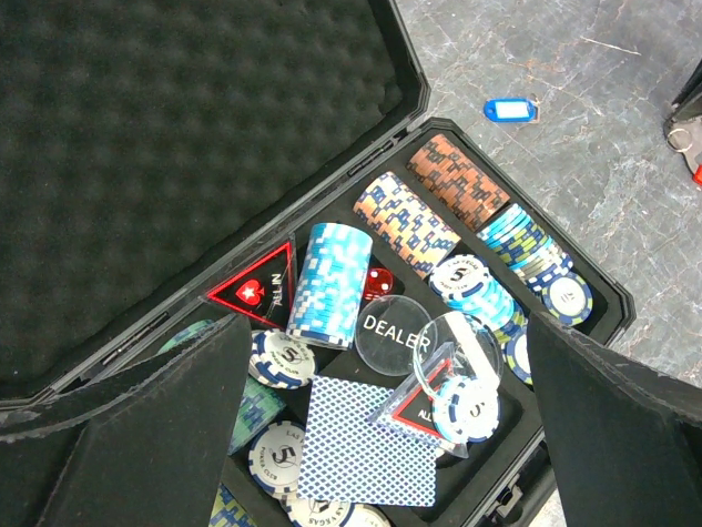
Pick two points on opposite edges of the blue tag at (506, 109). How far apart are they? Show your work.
Real span ≈ 5.1 cm
Edge pixels: (484, 109), (537, 109)
Span in the image = 537 - 484 = 53 px
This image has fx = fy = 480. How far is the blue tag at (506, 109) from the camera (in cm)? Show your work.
Depth = focal length × real span / span in the image = 480 × 5.1 / 53 = 46.2 cm
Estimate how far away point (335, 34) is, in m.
0.324
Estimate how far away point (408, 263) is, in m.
0.315
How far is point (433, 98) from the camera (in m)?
0.429
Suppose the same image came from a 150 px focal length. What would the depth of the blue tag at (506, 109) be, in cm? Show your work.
Depth = focal length × real span / span in the image = 150 × 5.1 / 53 = 14.4 cm
